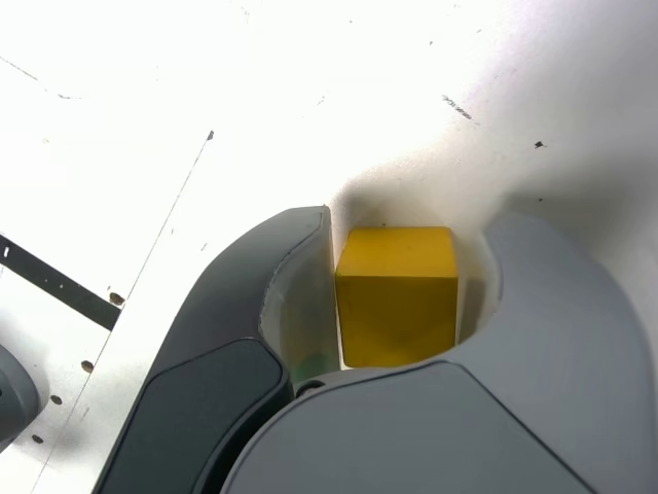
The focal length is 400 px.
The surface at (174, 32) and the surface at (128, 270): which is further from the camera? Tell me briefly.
the surface at (128, 270)
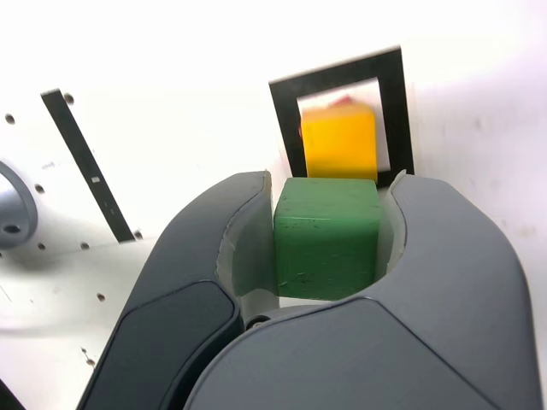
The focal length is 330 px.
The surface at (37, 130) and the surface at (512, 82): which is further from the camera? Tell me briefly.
the surface at (37, 130)
